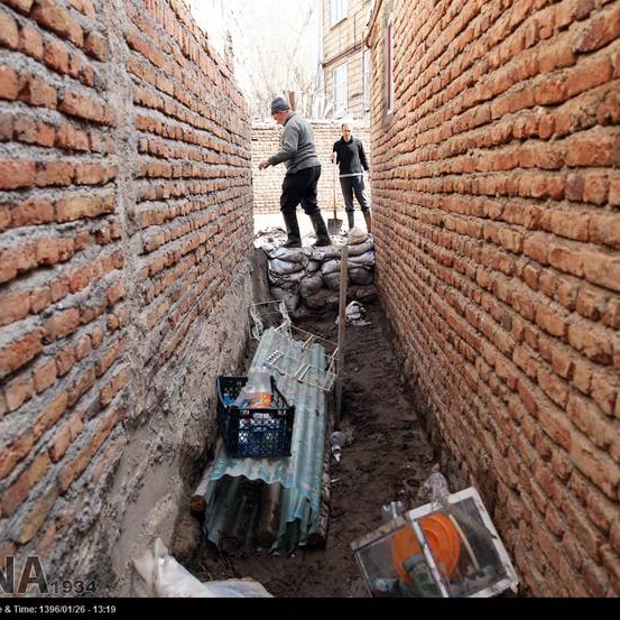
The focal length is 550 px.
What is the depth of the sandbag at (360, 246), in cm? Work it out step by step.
Opposite edges: (347, 250), (374, 243)
Real size ≈ 38.1 cm
Apparent size = √((374 − 347)² + (250 − 243)²) = 28 px
Distance = focal length × real size ÷ apparent size = 550 × 38.1 ÷ 28 = 748.4 cm
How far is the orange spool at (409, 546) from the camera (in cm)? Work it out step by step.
Opposite edges: (445, 513), (445, 578)
Real size ≈ 25.9 cm
Apparent size = 578 − 513 = 65 px
Distance = focal length × real size ÷ apparent size = 550 × 25.9 ÷ 65 = 219.2 cm
